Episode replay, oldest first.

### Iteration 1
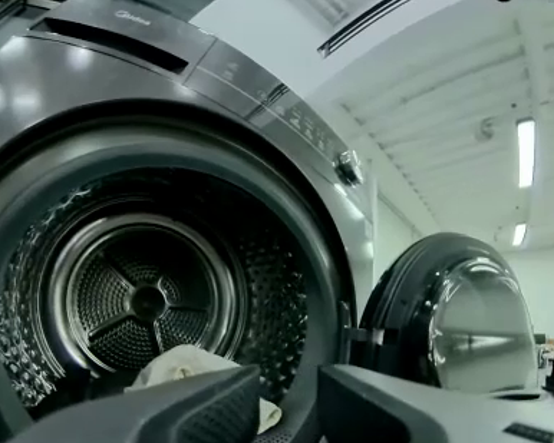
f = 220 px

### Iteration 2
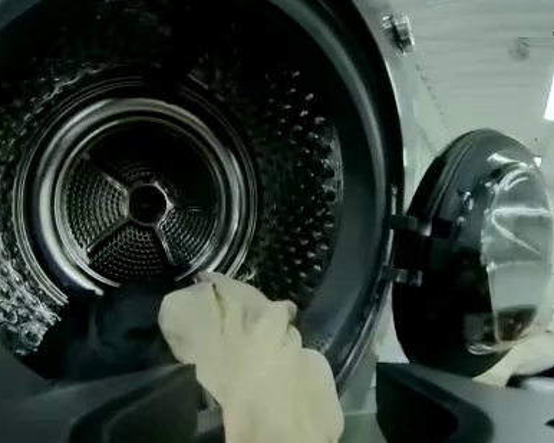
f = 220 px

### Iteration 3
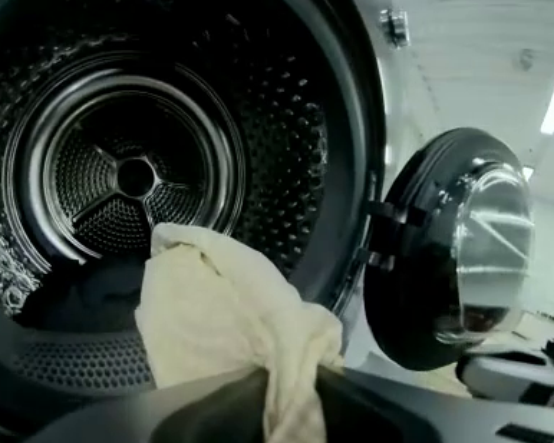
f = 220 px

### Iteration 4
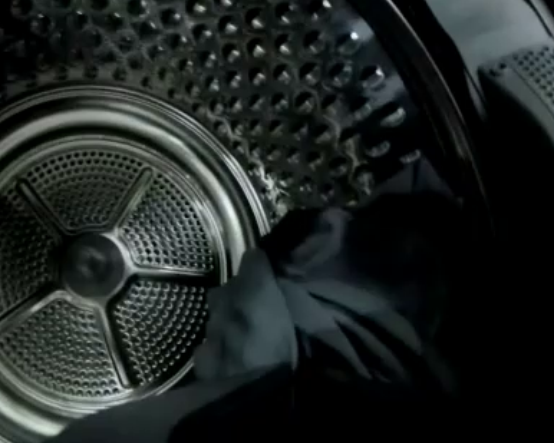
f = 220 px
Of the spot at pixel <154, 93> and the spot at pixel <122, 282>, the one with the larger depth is the spot at pixel <154, 93>.
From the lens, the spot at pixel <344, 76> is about 23.8 centimetres away.
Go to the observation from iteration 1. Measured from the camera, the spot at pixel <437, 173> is 267.2 centimetres away.
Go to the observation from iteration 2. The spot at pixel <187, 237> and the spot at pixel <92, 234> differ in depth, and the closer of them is the spot at pixel <92, 234>.
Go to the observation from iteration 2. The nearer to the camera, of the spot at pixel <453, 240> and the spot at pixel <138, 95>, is the spot at pixel <453, 240>.
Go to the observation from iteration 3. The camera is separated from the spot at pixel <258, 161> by 58.3 centimetres.
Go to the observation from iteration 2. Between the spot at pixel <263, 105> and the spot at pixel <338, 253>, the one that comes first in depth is the spot at pixel <338, 253>.
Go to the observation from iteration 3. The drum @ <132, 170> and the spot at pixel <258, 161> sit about 31.7 centimetres from each other.
